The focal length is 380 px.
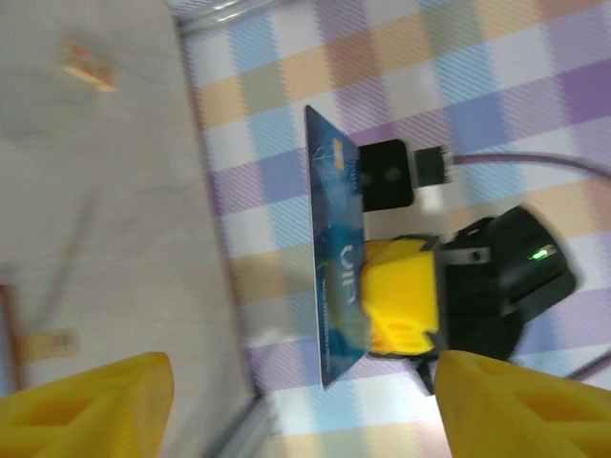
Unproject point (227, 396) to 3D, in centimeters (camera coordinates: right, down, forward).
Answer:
(-11.0, 25.3, 56.7)

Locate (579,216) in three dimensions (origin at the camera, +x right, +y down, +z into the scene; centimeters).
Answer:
(45.4, -2.3, 60.1)

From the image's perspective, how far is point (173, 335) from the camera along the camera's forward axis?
0.473 meters

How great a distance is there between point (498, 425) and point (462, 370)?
1.4 cm

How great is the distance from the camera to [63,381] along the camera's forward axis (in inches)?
2.92

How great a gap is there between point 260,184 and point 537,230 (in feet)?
1.781

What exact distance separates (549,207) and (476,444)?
66.1 centimetres

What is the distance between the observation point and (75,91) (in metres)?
0.405

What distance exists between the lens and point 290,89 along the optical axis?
0.714 metres

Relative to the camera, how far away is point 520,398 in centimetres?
6.9

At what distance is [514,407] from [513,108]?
687mm

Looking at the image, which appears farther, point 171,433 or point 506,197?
point 506,197

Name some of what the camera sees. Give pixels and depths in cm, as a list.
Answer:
- dark blue credit card [333,247]: 12.8 cm

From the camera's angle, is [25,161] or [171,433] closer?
[25,161]

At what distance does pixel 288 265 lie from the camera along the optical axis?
0.715 m

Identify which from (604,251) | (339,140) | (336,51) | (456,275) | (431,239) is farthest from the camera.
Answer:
(336,51)

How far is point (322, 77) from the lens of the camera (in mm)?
700

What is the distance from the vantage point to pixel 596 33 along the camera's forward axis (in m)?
0.595
